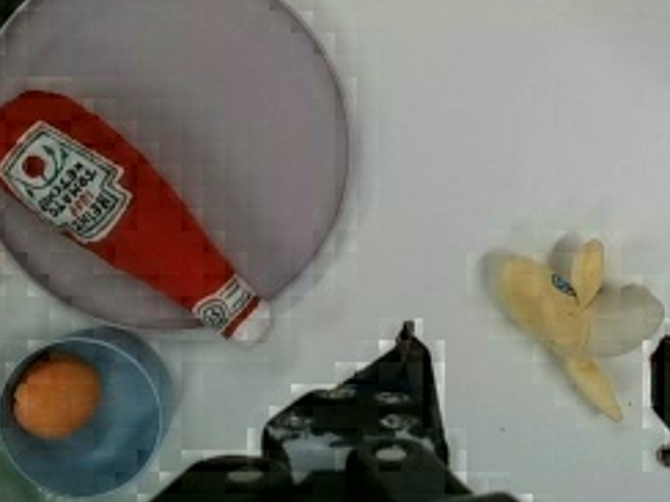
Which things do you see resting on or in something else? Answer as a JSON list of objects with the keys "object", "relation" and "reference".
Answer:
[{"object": "red ketchup bottle", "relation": "on", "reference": "round plate"}, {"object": "orange rounded object", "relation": "in", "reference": "blue bowl"}]
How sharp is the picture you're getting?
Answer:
Low quality, with blocky compression
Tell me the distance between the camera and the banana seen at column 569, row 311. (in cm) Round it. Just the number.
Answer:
57
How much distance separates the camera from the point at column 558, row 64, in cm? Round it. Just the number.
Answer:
58
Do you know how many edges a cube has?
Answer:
12 edges
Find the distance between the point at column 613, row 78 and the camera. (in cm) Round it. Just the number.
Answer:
58
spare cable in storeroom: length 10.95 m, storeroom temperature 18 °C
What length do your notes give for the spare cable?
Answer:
10.95 m
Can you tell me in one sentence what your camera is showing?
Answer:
A black gripper is over a white surface with a red ketchup bottle on a round plate, an orange rounded object in a blue bowl, and a partly peeled banana on the right.
